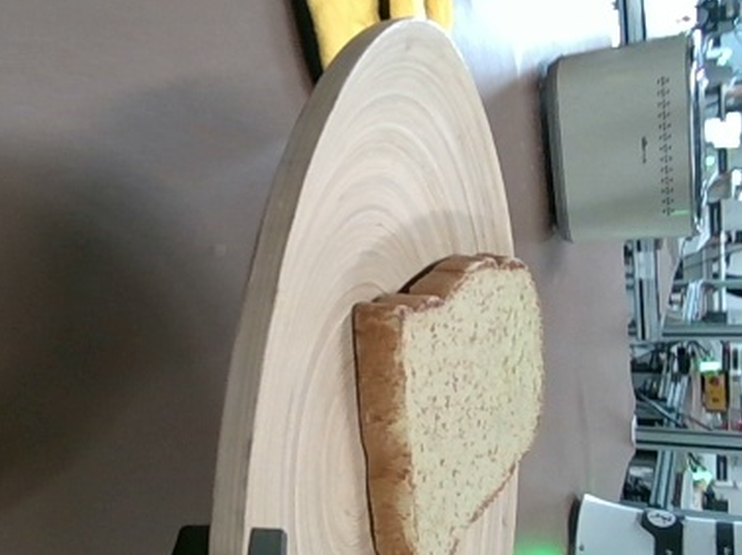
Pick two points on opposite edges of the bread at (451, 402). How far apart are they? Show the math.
Actual size ≈ 11.2 cm
Endpoints: (440, 260), (463, 540)
Size in the image = sqrt((463 - 440)^2 + (540 - 260)^2) = 281 px
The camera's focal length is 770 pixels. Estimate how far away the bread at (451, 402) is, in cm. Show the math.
Depth = focal length * actual size / size in the image = 770 * 11.2 / 281 = 30.7 cm
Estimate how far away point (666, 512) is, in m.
1.101
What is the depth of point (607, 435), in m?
1.426
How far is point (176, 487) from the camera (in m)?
0.350
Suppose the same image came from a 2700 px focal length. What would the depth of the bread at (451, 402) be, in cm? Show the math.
Depth = focal length * actual size / size in the image = 2700 * 11.2 / 281 = 107.6 cm
